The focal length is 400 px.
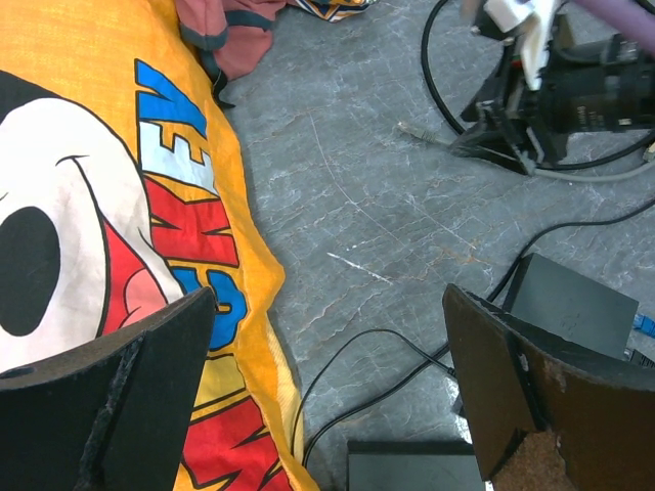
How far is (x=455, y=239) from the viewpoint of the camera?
0.388 m

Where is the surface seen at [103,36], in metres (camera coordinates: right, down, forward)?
(-0.163, -0.149, 0.281)

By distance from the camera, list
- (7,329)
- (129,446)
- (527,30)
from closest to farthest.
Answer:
1. (129,446)
2. (7,329)
3. (527,30)

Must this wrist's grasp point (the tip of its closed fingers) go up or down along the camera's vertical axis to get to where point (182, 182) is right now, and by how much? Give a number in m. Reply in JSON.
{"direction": "up", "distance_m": 0.064}

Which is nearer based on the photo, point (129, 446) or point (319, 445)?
point (129, 446)

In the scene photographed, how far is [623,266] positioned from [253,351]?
1.159 ft

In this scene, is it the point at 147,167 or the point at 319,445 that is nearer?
the point at 147,167

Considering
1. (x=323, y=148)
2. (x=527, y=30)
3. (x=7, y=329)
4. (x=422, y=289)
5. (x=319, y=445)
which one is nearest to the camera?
(x=7, y=329)

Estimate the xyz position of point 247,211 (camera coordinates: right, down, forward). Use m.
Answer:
(-0.077, -0.032, 0.359)

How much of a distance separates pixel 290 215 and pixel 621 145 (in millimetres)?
353

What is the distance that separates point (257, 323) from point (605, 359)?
0.859 ft

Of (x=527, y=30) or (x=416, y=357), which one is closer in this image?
(x=527, y=30)

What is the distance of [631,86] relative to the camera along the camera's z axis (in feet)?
0.758

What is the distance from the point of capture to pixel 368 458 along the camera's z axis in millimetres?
302

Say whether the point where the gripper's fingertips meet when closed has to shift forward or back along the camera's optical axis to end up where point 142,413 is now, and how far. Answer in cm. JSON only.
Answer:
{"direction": "back", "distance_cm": 5.6}

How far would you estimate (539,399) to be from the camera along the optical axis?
8.1cm

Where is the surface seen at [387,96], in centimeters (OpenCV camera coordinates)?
(5.8, -16.2, 43.2)

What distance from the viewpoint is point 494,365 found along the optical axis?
104mm

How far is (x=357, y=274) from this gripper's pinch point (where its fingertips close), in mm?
231

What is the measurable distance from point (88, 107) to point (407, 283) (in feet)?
0.937

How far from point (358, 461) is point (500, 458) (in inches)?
9.06

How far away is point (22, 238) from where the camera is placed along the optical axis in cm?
21.5

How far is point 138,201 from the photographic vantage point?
0.816 feet

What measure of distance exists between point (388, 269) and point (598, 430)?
318 mm

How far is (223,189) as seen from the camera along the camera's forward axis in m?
0.334

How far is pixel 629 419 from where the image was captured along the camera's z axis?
0.186ft

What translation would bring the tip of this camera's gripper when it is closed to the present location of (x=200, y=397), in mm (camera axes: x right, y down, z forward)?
(-74, 67, 76)
